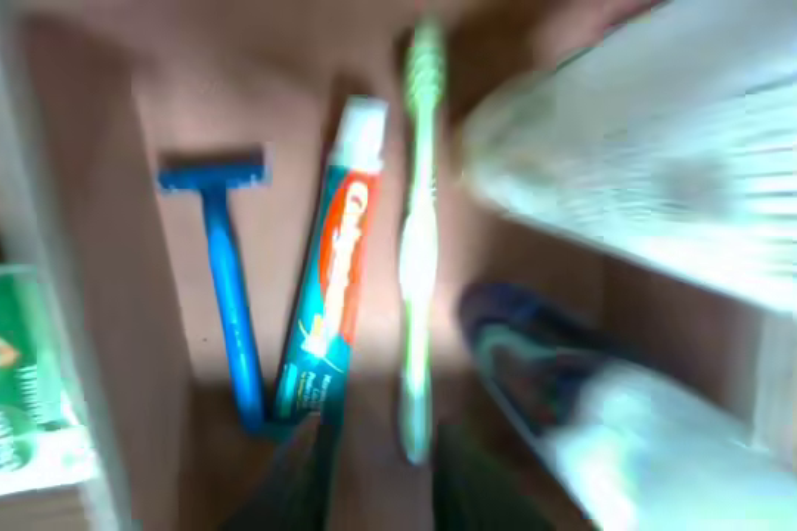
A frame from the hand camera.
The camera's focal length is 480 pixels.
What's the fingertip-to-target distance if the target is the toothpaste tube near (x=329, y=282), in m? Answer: Around 0.107 m.
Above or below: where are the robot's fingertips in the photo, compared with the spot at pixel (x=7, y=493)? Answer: Above.
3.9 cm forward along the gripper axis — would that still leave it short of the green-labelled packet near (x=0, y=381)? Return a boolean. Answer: True
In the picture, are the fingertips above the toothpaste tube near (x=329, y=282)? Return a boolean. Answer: False.
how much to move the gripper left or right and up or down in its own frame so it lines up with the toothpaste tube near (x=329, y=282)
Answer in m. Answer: Left by 0.016 m, down by 0.021 m.
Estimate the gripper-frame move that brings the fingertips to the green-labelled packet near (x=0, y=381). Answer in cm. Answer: Left by 13.1 cm, down by 3.9 cm, forward by 6.3 cm.
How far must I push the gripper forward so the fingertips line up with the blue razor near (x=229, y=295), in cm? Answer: Around 9.8 cm.
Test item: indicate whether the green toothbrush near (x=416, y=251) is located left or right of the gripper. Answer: Right.
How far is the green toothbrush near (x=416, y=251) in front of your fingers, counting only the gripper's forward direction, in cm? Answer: Around 11.9 cm.
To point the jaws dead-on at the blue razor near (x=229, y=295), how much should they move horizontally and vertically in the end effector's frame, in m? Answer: Left by 0.056 m, down by 0.024 m.
